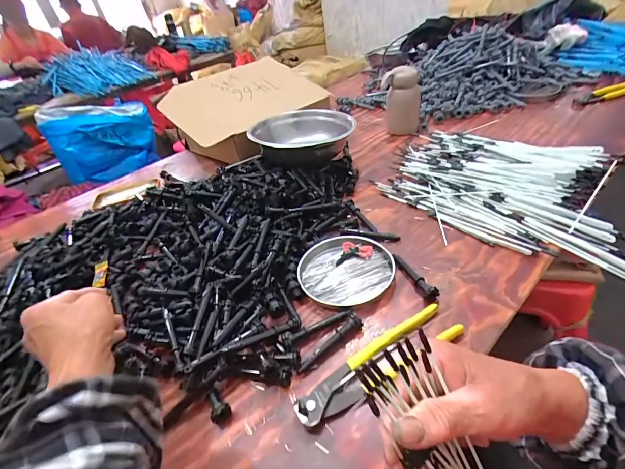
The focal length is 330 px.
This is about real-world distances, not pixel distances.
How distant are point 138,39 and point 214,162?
175.6 cm

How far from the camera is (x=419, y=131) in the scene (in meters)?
0.791

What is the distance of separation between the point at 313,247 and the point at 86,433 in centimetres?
34.6

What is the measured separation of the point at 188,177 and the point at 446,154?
0.664m

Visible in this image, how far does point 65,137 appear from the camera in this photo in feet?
4.923

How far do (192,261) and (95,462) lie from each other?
0.314m

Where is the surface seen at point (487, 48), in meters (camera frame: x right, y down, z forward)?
(0.462, -0.491, 0.871)

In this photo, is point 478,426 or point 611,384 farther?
point 611,384

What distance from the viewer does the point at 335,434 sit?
31.9 centimetres

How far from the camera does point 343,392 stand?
34.6 centimetres

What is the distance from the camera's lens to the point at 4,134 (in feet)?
4.706

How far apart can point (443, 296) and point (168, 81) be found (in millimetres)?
2084

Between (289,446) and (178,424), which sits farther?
(178,424)

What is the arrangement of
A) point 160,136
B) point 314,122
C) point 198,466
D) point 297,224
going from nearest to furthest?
point 198,466 < point 297,224 < point 314,122 < point 160,136

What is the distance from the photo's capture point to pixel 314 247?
511mm

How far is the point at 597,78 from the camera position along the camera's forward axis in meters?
0.864

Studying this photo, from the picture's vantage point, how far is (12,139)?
4.800ft

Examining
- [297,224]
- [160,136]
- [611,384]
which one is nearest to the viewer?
[611,384]

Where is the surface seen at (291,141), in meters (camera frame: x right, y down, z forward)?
(-0.050, -0.218, 0.775)

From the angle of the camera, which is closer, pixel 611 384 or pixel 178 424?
pixel 611 384

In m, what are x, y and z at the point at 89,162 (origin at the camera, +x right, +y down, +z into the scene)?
(-1.063, -0.346, 1.580)

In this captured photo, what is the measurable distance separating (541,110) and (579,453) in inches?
31.12

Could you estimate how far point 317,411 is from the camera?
12.88 inches
